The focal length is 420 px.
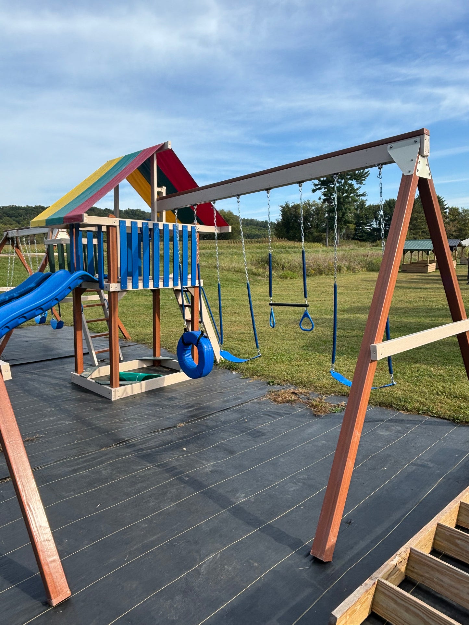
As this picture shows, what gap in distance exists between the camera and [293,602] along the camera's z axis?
6.70 ft

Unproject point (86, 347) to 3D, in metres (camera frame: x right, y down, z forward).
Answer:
(-2.95, 0.69, 8.27)

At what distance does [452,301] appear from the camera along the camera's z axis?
10.4 ft

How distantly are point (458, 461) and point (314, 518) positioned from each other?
1538 mm

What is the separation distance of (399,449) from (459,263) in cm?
3242

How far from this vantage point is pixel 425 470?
3357 mm

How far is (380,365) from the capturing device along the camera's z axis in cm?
681

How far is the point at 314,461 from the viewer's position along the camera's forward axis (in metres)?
3.55

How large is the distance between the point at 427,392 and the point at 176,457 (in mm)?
3322

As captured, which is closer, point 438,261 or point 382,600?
point 382,600

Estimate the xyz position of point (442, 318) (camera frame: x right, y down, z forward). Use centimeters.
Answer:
(516, 14, 1030)

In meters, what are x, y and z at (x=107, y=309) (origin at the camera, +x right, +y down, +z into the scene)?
(-2.02, -0.05, 6.60)

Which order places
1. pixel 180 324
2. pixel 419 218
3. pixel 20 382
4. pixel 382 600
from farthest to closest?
pixel 419 218 → pixel 180 324 → pixel 20 382 → pixel 382 600

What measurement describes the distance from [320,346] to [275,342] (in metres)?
0.92

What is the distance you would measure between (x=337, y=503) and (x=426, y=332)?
1.25 metres

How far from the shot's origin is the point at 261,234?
4859 cm

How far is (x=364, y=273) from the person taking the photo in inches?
956

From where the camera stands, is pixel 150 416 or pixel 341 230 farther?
pixel 341 230

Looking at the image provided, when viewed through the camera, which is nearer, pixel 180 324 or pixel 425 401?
pixel 425 401

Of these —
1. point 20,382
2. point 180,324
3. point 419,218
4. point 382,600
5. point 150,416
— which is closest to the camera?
point 382,600

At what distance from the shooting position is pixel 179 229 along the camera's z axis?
18.7ft

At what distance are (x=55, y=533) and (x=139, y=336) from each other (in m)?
6.45

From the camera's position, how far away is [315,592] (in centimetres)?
211
